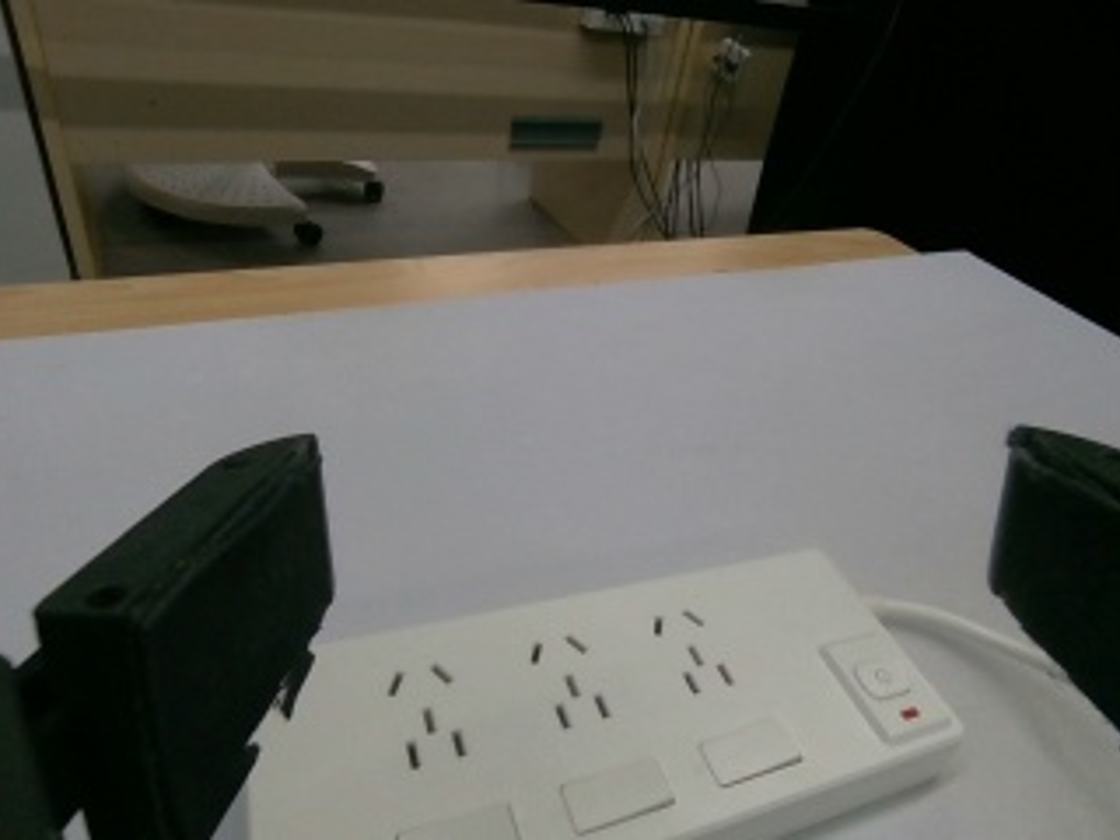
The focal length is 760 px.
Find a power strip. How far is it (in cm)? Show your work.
Position in the image: (701, 705)
Edge pixels: (250, 798), (916, 669)
Span in the image = sqrt((916 - 250)**2 + (798 - 669)**2) = 678 px
Real span ~ 20.9 cm
Distance = focal length * real span / span in the image = 760 * 20.9 / 678 = 23.4 cm
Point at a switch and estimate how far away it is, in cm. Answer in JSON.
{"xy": [747, 754], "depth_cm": 22.4}
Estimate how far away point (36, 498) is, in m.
0.289
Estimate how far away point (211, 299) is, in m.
0.450
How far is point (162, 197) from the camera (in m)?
1.607
